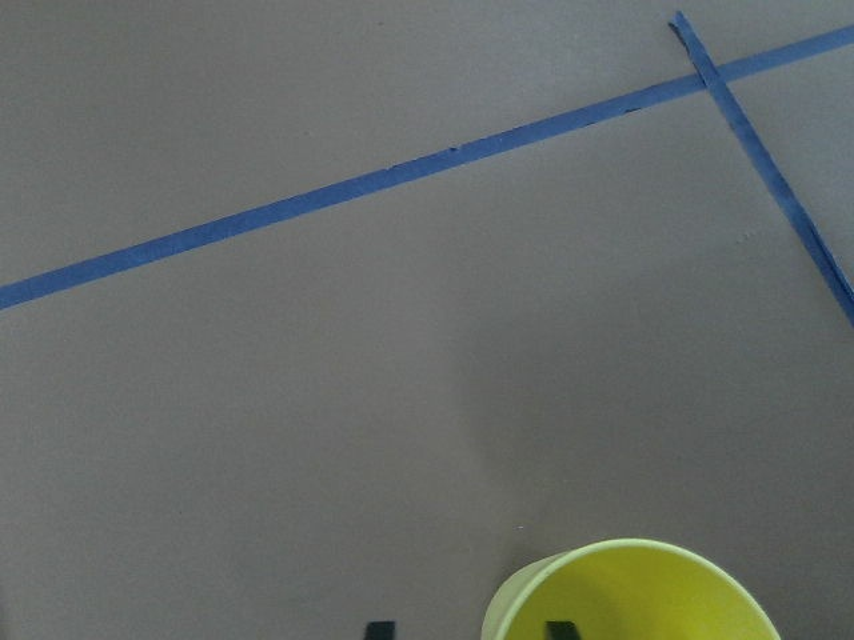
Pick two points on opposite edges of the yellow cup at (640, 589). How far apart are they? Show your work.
Real size ≈ 7.8 cm
Opposite edges: (499, 589), (745, 589)
Size in the image = 745 - 499 = 246 px
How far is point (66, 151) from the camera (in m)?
0.27
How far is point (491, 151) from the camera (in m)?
0.28
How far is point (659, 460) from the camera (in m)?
0.24
